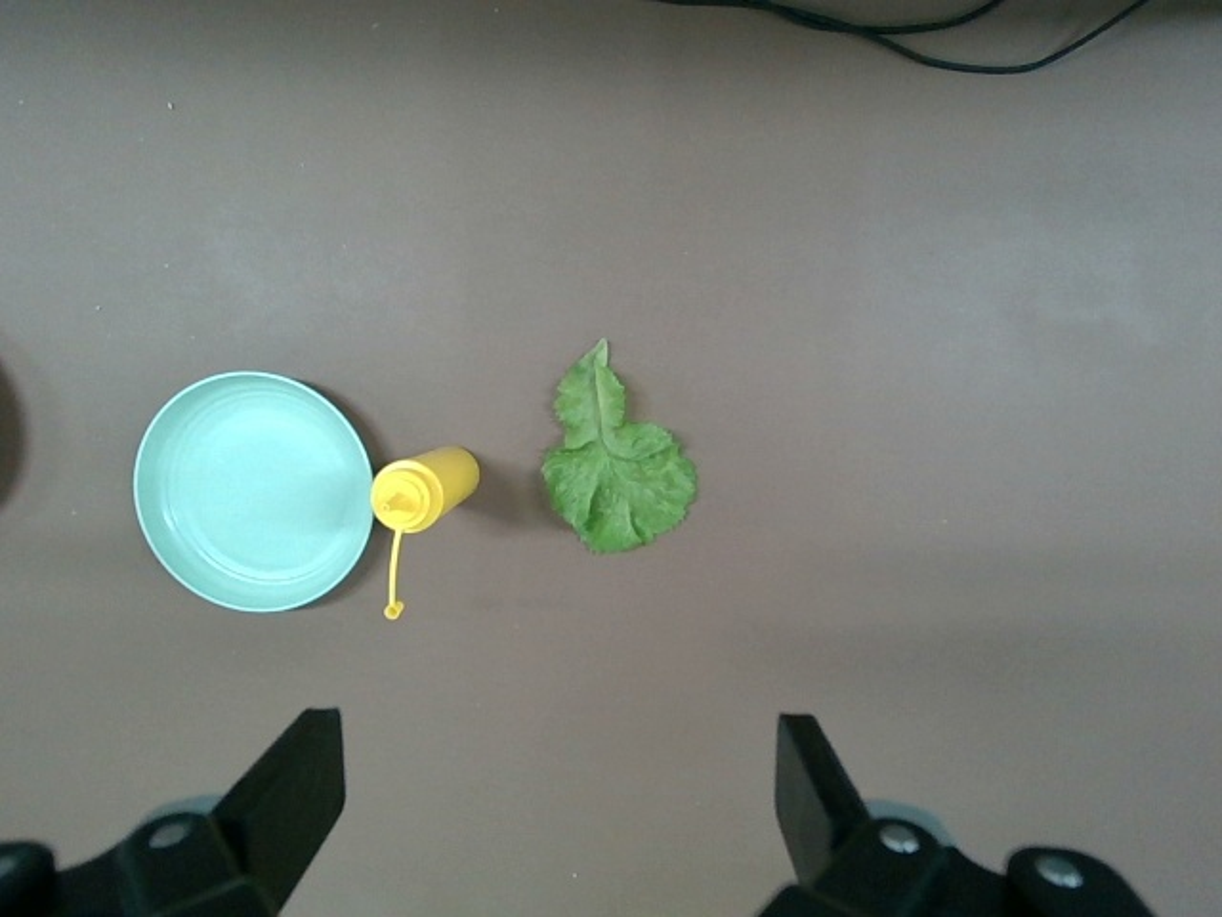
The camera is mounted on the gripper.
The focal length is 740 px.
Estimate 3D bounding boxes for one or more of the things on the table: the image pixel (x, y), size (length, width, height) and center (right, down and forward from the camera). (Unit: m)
1. yellow squeeze bottle: [409, 495]; [0.099, 0.044, 0.154]; [-0.123, 0.042, 0.544] m
2. green leaf: [621, 484]; [0.152, 0.108, 0.021]; [-0.005, 0.001, 0.603] m
3. turquoise plate: [252, 490]; [0.192, 0.192, 0.021]; [-0.294, 0.028, 0.614] m

